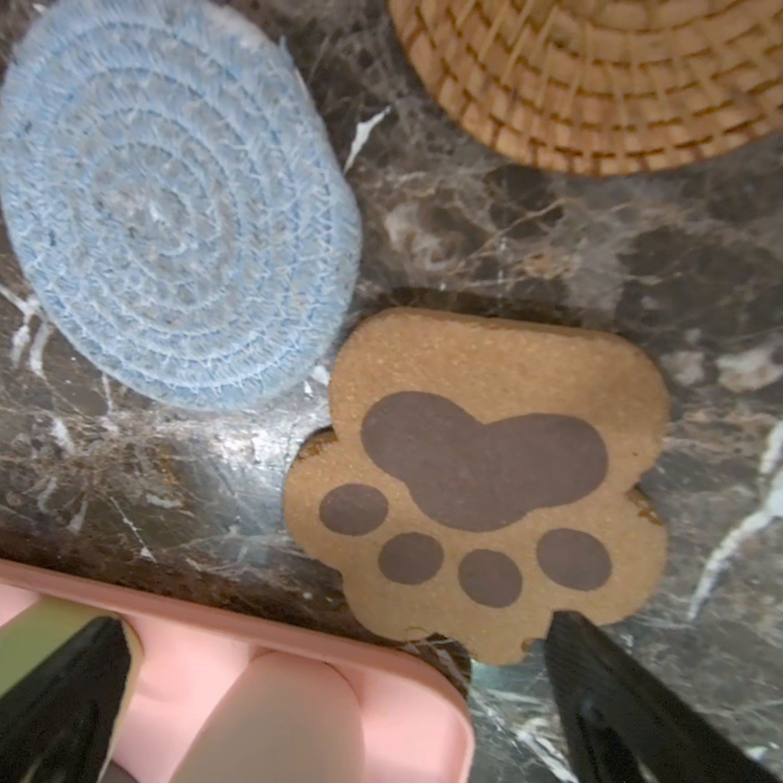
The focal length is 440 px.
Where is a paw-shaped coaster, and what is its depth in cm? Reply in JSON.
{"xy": [465, 498], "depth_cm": 13.7}
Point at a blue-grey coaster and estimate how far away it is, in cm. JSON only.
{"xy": [183, 213], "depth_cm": 11.9}
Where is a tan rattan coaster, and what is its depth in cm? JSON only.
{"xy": [587, 85], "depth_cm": 9.0}
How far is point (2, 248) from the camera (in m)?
0.145
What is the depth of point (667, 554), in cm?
12.8
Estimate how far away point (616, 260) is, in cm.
10.5
